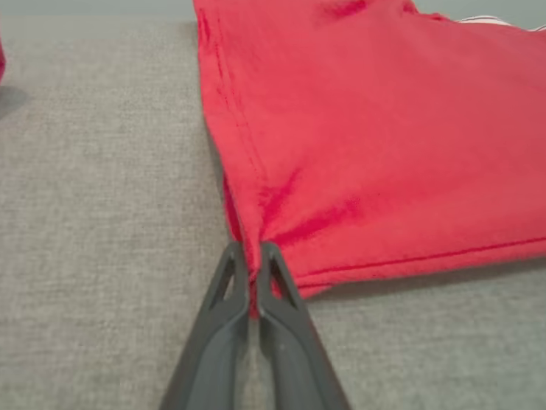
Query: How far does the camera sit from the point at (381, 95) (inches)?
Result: Roughly 7.3 in from the viewpoint.
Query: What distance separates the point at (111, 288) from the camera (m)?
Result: Roughly 0.109 m.
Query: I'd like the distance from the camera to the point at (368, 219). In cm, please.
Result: 12.8 cm, roughly.
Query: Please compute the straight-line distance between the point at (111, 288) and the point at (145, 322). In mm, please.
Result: Approximately 16 mm.
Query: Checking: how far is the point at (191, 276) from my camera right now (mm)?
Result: Somewhere near 115 mm.
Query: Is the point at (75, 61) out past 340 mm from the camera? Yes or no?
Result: No.
